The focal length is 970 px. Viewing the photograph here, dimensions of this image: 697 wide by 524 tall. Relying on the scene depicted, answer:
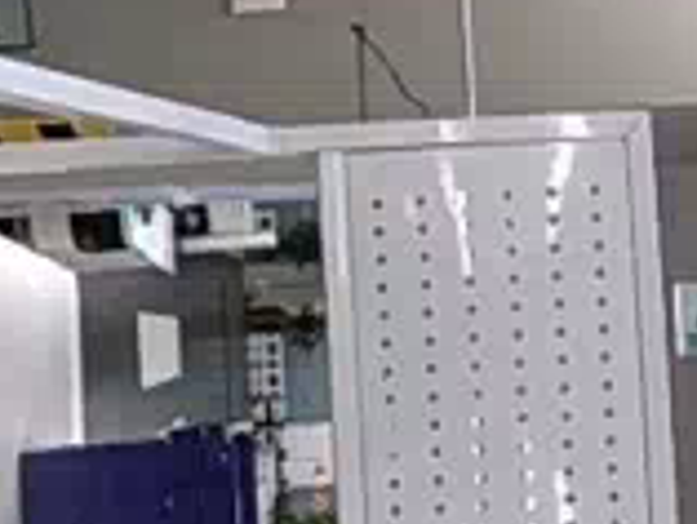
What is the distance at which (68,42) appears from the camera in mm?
2250

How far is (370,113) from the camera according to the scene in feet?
7.39

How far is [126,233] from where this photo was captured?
320.3 centimetres

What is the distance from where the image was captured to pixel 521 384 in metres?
0.55

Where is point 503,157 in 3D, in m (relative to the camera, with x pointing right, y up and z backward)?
(0.085, 0.058, -0.556)

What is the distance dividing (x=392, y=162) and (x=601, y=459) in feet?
0.67

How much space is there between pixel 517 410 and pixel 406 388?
0.06 m

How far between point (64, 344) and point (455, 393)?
1231mm

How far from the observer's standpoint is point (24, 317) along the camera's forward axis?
4.771ft

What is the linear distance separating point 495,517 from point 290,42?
1848 mm

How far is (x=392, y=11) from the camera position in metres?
2.26

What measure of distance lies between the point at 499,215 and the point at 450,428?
0.12m

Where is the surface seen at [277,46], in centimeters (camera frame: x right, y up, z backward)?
(-17.1, 49.4, -226.1)

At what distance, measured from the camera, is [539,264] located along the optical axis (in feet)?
1.82

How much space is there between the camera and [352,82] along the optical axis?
2.26 meters

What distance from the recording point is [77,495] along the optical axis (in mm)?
1362

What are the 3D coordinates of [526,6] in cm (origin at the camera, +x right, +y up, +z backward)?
(39.3, 57.2, -226.1)
